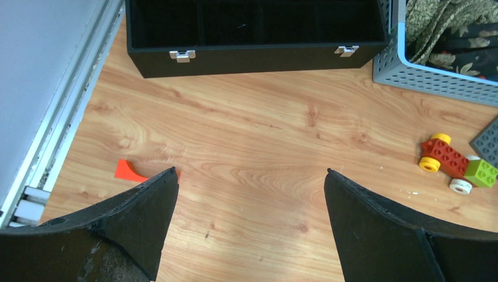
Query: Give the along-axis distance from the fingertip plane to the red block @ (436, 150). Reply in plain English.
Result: 0.159 meters more.
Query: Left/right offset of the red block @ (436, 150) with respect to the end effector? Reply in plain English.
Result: It comes to 0.287 meters to the right.
